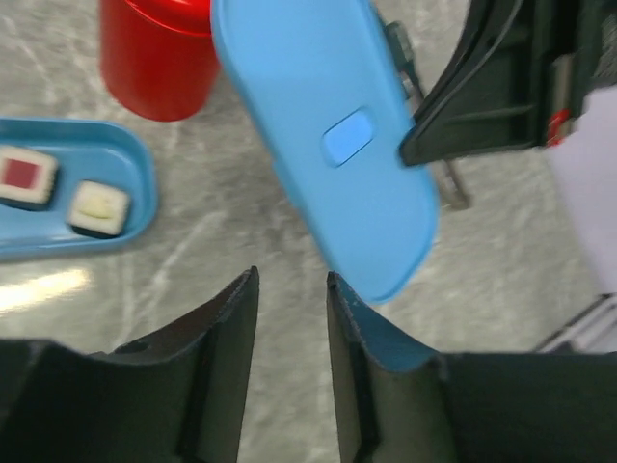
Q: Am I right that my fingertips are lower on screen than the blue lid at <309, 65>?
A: yes
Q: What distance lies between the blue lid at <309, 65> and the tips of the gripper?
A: around 10.8 cm
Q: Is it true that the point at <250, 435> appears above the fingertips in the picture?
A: no
